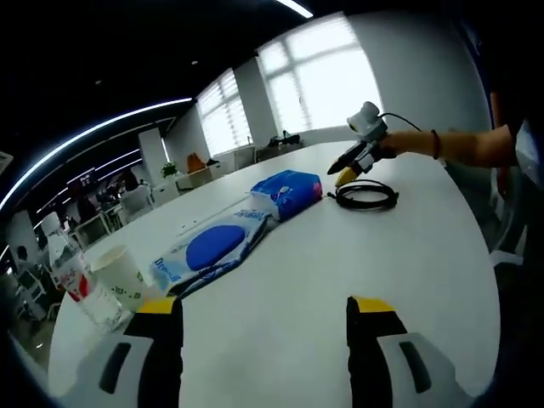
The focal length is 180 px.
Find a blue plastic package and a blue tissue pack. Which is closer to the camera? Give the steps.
Blue plastic package: pixel (284, 195), depth ≈ 34.3 cm
Blue tissue pack: pixel (214, 250), depth ≈ 27.0 cm
Comparison: 27.0 < 34.3
Closer to the camera: blue tissue pack
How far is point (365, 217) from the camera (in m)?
0.270
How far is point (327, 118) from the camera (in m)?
2.229
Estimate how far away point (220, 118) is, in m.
3.645
